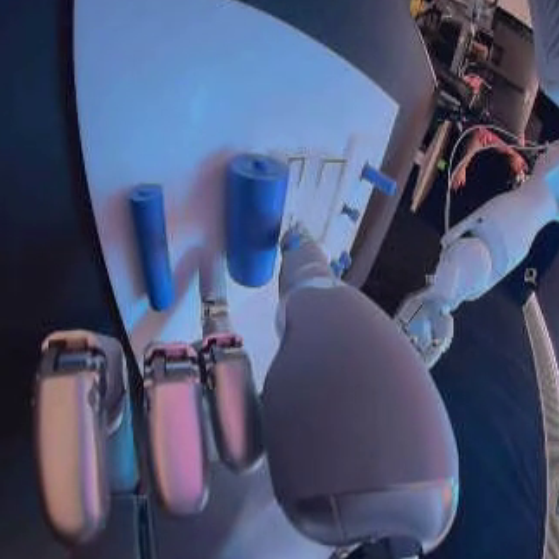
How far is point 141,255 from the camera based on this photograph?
0.300 ft

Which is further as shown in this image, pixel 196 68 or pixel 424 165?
pixel 424 165

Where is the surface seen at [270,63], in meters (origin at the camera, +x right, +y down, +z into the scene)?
(-0.003, -0.095, 0.109)

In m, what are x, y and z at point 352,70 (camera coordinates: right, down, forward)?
(0.062, -0.143, 0.167)

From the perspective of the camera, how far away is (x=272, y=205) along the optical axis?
11.5 centimetres

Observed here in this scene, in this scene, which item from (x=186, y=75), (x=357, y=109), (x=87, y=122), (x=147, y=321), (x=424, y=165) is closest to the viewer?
(x=87, y=122)

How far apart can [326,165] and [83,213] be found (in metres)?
0.184

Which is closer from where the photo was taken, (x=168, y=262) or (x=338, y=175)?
(x=168, y=262)

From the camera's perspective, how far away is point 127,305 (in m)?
0.104

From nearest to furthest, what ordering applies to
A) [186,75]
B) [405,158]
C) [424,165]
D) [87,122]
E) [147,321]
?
1. [87,122]
2. [186,75]
3. [147,321]
4. [405,158]
5. [424,165]

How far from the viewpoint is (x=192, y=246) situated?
12.6cm

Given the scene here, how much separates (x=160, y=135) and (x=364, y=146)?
238 millimetres

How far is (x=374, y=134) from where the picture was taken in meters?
0.264

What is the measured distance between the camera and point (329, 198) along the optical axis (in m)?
0.237

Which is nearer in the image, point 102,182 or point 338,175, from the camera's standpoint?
point 102,182

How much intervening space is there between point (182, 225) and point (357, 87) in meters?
0.184

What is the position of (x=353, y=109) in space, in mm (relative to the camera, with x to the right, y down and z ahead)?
(71, -131, 199)

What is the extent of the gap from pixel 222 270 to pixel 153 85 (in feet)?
0.330

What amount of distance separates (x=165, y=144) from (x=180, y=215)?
0.031 metres

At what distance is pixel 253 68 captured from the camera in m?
0.103

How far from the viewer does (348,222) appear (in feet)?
1.044

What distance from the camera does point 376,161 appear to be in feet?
1.026

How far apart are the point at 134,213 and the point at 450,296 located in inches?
17.58
